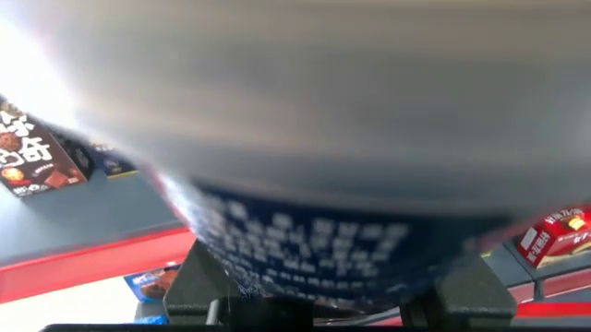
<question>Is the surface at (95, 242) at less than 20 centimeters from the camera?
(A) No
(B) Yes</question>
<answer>(A) No</answer>
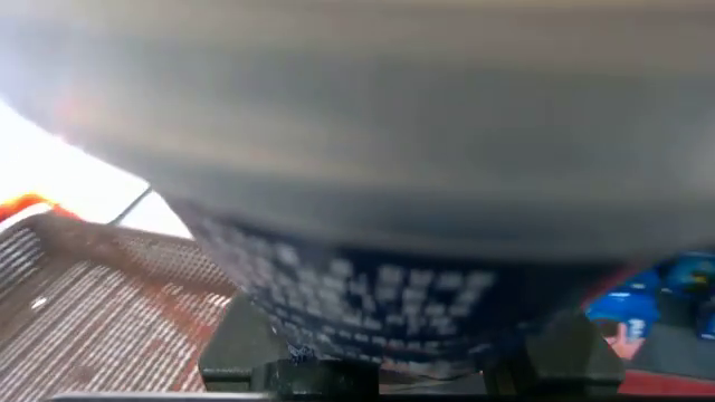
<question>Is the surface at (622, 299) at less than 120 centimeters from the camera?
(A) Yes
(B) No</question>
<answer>(A) Yes</answer>
